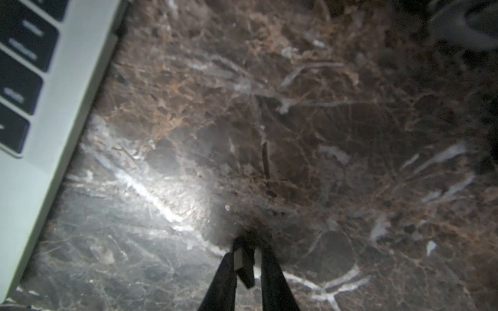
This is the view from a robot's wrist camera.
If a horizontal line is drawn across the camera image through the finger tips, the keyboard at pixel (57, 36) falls above it.
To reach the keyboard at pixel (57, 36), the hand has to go left.
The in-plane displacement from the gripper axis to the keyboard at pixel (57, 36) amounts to 70 mm to the left and 97 mm up.
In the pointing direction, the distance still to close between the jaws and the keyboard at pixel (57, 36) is 13 mm.
